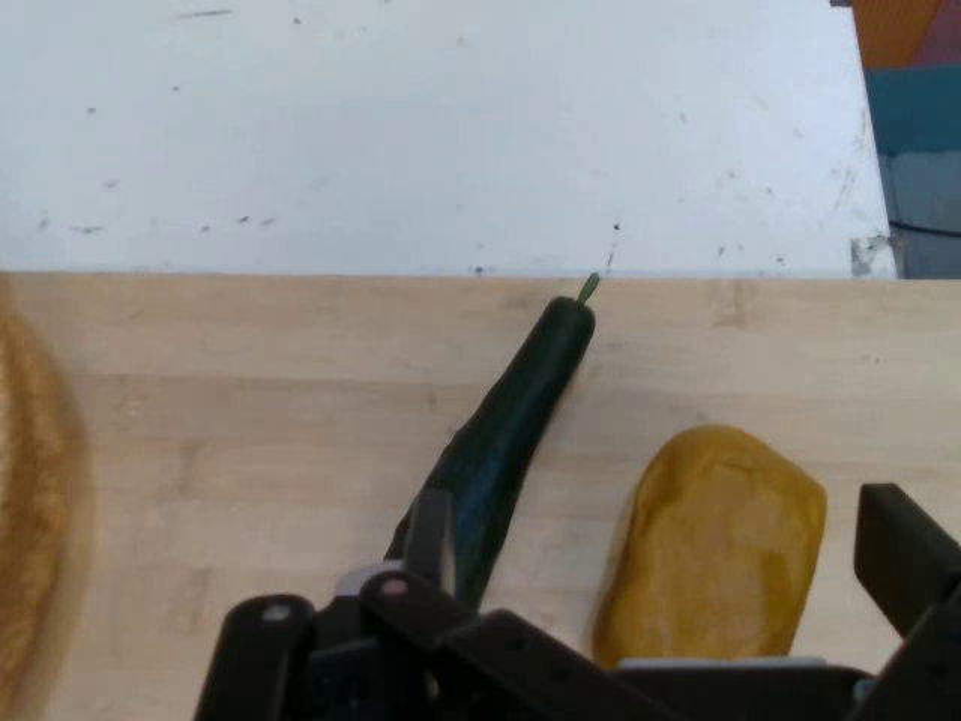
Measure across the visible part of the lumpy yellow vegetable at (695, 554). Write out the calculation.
Actual size ≈ 5.4 cm
Edges: (628, 533), (807, 590)
Apparent size = √((807 - 628)² + (590 - 533)²) = 188 px
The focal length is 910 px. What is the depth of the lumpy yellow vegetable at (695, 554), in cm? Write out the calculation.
Depth = focal length × actual size / apparent size = 910 × 5.4 / 188 = 26.1 cm
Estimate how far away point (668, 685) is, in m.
0.108
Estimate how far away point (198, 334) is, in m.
0.372
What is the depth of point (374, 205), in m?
0.398
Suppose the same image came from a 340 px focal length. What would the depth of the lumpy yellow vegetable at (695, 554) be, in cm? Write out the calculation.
Depth = focal length × actual size / apparent size = 340 × 5.4 / 188 = 9.8 cm
